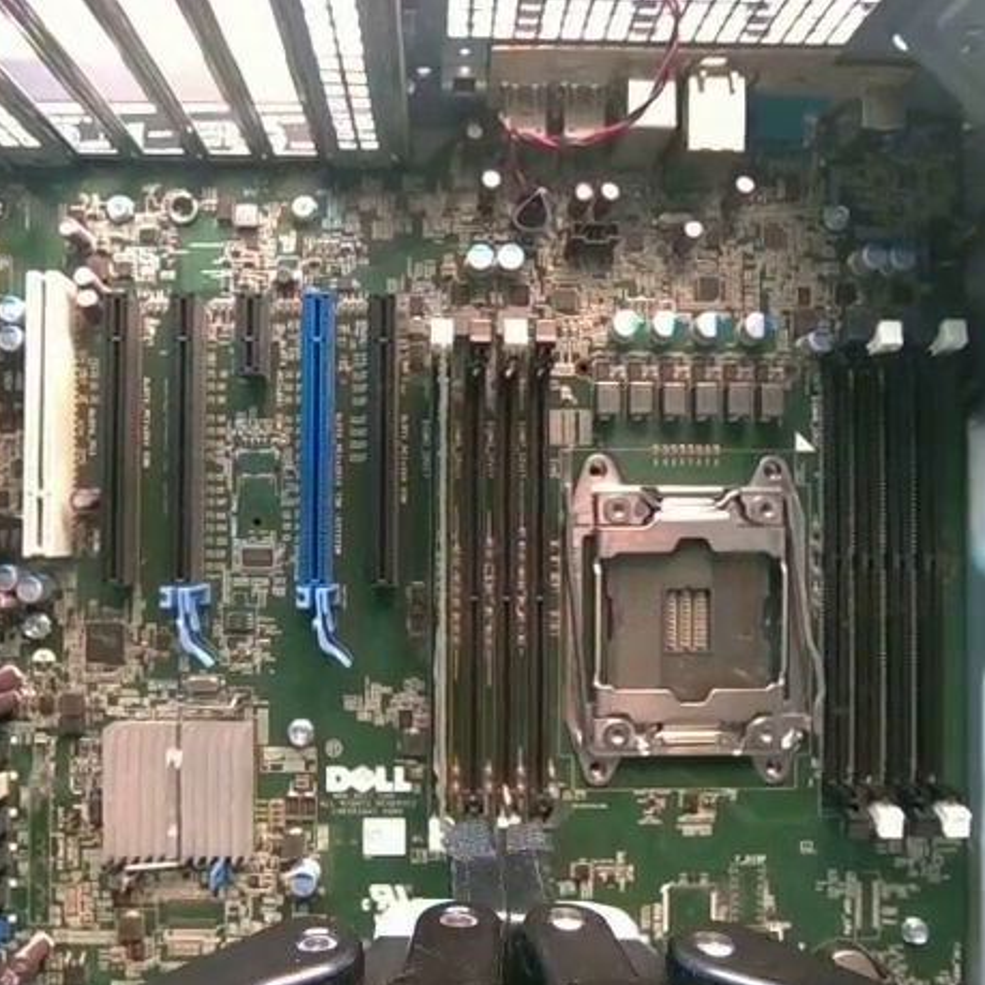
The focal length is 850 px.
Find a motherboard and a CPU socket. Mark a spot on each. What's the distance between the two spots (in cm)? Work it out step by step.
Motherboard: pixel (488, 501), depth: about 26.6 cm
CPU socket: pixel (683, 597), depth: about 26.7 cm
Offset in the image plane: about 6.9 cm
Depth offset = 26.7 - 26.6 = 0.1 cm
Straight-line distance = sqrt(offset in the image plane^2 + depth offset^2) = sqrt(6.9^2 + 0.1^2) = 6.9 cm
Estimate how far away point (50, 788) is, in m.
0.263
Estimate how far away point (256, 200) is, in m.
0.269
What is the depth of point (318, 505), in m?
0.259
